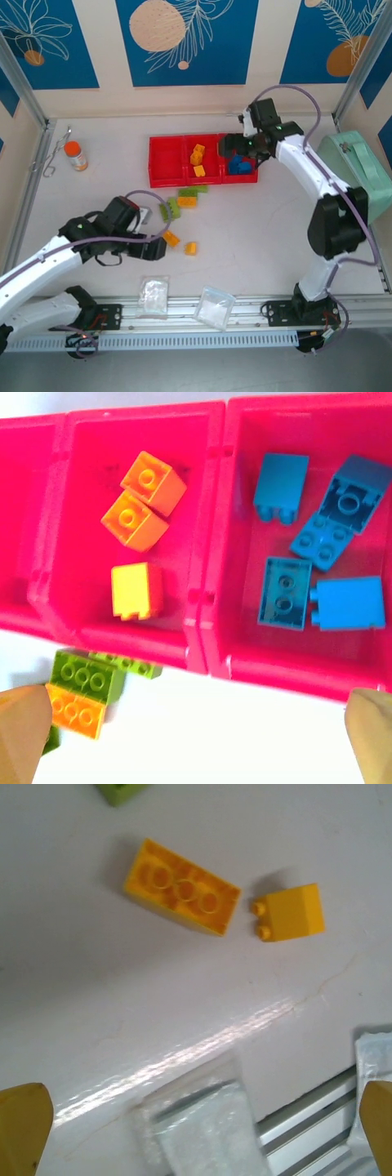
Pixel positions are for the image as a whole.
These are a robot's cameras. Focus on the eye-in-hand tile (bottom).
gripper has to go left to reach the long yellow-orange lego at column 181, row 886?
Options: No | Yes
Yes
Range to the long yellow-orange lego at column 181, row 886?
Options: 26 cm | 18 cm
18 cm
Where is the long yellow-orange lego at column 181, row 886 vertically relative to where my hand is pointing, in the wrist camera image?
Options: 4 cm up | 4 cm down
4 cm up
